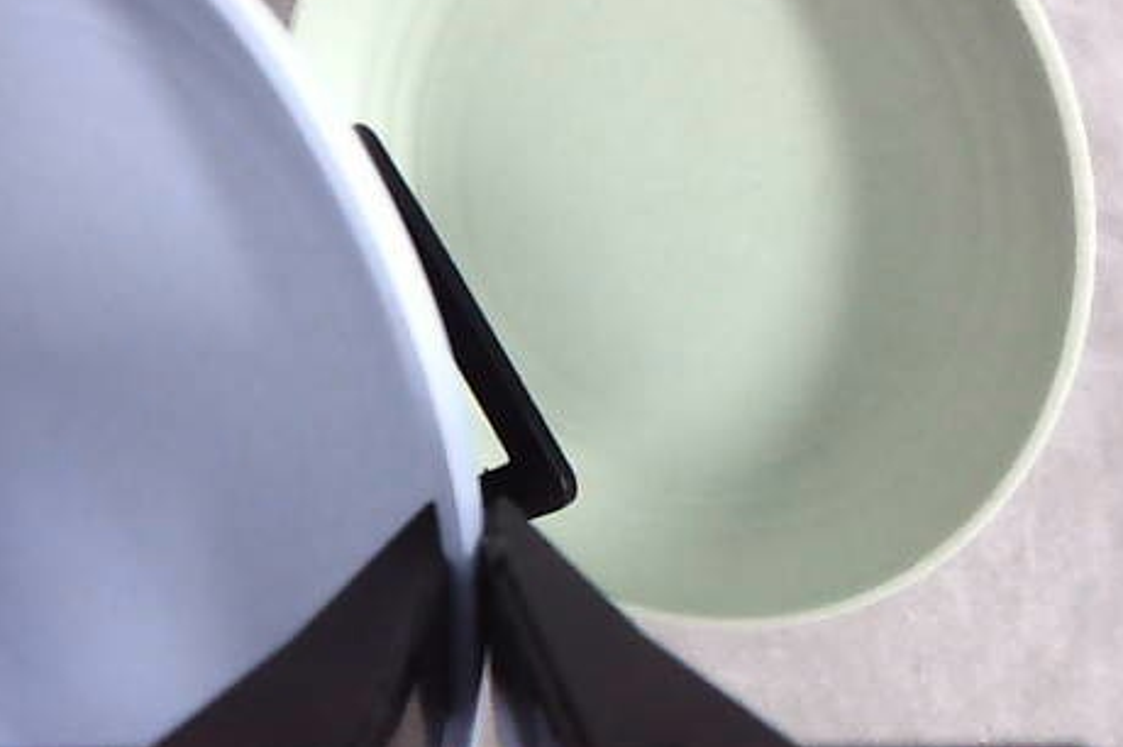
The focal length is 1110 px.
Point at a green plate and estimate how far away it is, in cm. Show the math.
Pixel: (743, 191)
Edges: (475, 287), (1036, 7)
Size in the image = sqrt((1036 - 475)^2 + (287 - 7)^2) = 627 px
Physical size ≈ 14.4 cm
Distance = focal length * physical size / size in the image = 1110 * 14.4 / 627 = 25.5 cm
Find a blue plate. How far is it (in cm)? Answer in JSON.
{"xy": [35, 338], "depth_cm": 17.1}
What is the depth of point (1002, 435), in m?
0.214
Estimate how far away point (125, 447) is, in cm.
16.8
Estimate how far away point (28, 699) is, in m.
0.187
